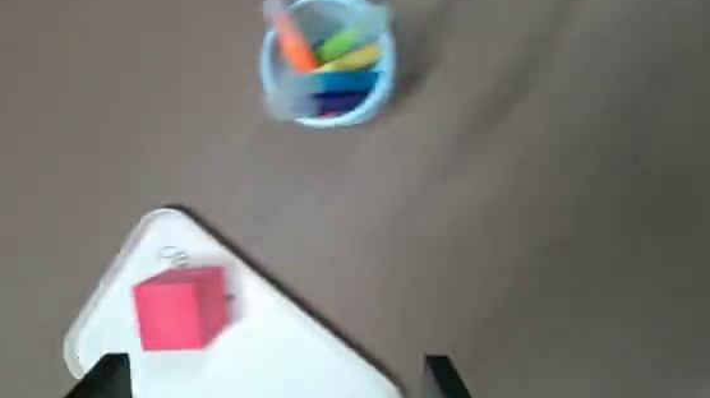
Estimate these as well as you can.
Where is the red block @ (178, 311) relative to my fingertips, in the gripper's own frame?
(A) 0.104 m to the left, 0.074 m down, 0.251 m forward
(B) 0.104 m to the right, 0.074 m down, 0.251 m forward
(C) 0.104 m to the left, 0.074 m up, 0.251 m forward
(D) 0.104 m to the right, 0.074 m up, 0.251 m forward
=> A
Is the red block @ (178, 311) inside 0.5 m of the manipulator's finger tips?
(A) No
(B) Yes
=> B
